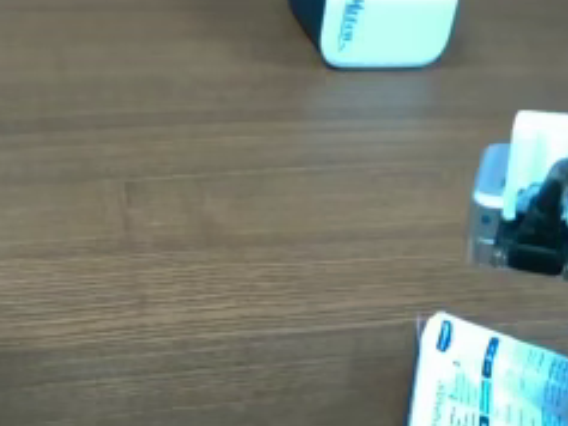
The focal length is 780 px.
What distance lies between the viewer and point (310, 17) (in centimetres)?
50.9

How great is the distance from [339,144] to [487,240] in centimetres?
20.9

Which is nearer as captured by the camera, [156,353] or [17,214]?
[156,353]

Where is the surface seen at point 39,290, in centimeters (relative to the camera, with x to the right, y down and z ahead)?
(-10.1, 3.2, 31.1)

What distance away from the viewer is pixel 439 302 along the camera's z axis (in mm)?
354

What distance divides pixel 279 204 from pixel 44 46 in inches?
7.47

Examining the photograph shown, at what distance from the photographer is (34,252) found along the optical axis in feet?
1.076

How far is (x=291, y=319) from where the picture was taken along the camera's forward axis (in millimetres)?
328

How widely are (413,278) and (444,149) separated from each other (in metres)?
0.116

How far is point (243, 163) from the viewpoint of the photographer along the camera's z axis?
1.336 ft

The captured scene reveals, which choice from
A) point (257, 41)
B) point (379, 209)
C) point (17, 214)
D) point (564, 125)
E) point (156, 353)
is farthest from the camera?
point (257, 41)

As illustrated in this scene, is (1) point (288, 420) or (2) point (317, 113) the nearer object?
(1) point (288, 420)

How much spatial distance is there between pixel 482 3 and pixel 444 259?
316 mm

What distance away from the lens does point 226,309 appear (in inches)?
12.77

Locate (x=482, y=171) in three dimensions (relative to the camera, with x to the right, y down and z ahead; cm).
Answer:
(5.8, -1.2, 24.1)

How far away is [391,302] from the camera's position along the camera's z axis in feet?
1.141

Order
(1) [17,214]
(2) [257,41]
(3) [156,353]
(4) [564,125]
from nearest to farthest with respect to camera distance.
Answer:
(4) [564,125] → (3) [156,353] → (1) [17,214] → (2) [257,41]

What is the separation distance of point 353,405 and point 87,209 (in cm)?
15.0

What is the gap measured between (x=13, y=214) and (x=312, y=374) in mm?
153

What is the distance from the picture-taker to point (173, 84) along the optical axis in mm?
454

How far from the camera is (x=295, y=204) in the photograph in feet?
1.274

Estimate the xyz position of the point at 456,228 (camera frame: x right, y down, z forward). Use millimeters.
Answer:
(83, 8, 397)
